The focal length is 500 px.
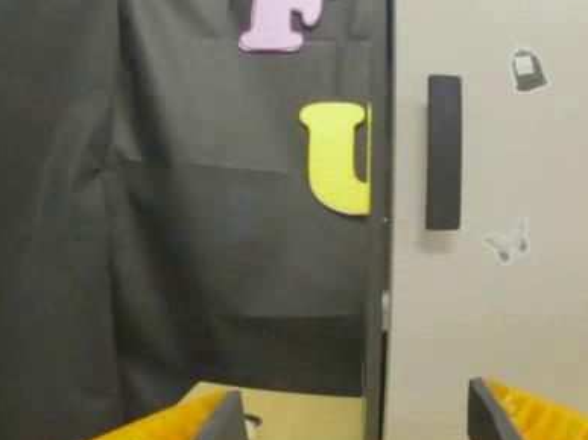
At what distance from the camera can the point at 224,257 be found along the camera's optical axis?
1344 mm

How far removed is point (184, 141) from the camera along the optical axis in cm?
131.7

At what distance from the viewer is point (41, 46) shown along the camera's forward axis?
1019 mm

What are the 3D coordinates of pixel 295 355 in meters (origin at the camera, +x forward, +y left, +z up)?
(1.365, 0.005, -0.450)

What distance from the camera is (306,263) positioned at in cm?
133.0

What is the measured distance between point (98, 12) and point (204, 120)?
47.5cm

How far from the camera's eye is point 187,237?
134.0 centimetres

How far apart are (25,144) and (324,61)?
0.859 meters

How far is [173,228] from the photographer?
4.387ft

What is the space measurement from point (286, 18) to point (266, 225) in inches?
27.31

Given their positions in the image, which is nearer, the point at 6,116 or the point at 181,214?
the point at 6,116

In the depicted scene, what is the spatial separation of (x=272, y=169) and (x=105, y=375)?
854 millimetres

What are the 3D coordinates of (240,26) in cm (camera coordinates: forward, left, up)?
(133.6, 17.3, 64.4)

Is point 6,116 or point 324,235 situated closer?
point 6,116

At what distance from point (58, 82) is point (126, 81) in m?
0.232

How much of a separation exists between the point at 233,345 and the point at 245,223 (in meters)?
0.408

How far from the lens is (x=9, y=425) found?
2.984 ft

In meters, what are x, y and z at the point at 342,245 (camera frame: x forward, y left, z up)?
(1.320, -0.130, -0.079)

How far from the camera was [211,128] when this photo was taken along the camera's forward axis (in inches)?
51.93

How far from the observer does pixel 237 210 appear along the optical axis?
1.334 m
